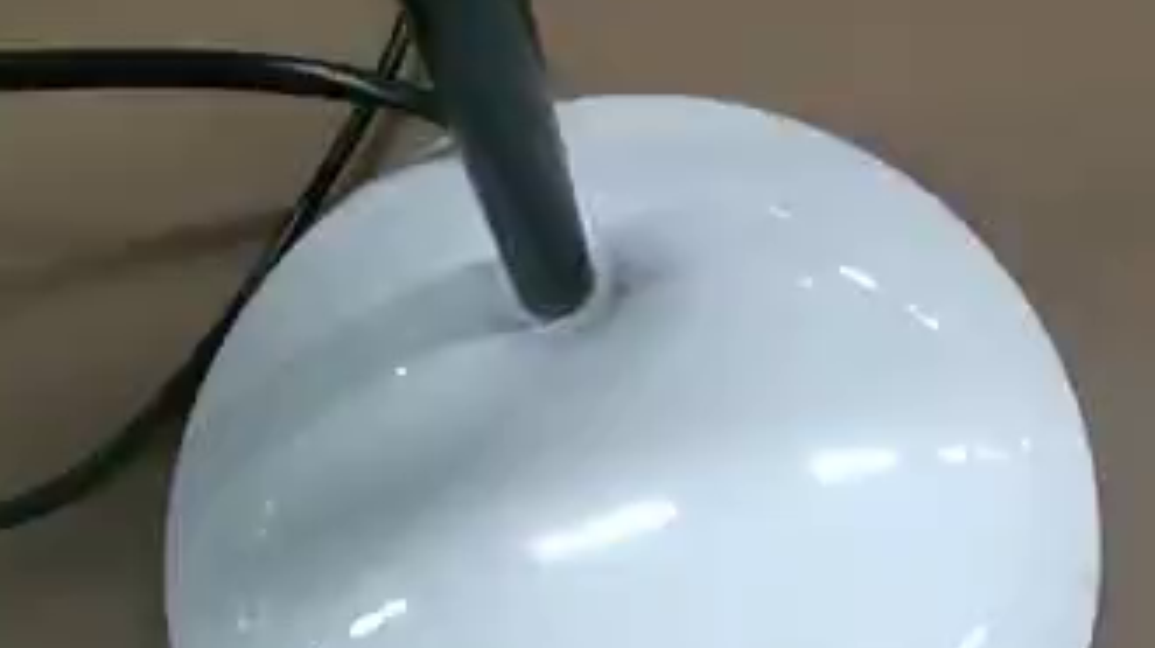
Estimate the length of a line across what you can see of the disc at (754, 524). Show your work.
True size ≈ 13.9 cm
Edge pixels: (171, 504), (1098, 536)
Apparent size = sqrt((1098 - 171)^2 + (536 - 504)^2) = 928 px
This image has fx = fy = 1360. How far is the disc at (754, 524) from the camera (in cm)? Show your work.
Depth = focal length * true size / apparent size = 1360 * 13.9 / 928 = 20.4 cm
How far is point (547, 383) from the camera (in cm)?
20.0
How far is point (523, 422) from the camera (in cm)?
19.9
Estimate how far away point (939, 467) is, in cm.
20.1
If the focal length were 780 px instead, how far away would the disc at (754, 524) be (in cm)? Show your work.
Depth = focal length * true size / apparent size = 780 * 13.9 / 928 = 11.7 cm
